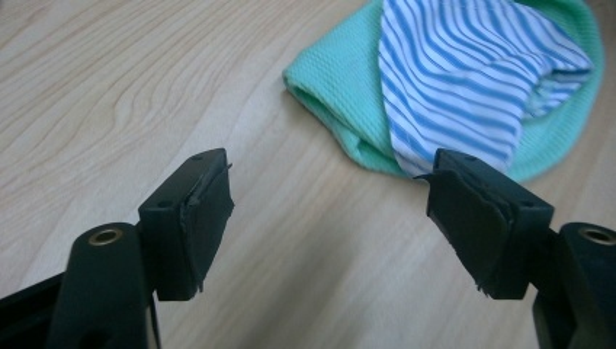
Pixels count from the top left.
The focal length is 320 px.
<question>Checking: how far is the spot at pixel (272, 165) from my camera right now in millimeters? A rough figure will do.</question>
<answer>Approx. 147 millimetres</answer>
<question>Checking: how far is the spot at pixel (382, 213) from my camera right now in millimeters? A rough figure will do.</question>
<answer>Approx. 145 millimetres</answer>
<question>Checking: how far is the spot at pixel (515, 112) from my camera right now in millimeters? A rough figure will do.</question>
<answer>Approx. 155 millimetres</answer>
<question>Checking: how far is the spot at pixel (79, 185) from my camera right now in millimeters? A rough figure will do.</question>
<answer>Approx. 132 millimetres</answer>
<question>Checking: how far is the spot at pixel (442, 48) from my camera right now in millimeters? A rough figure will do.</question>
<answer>Approx. 173 millimetres</answer>
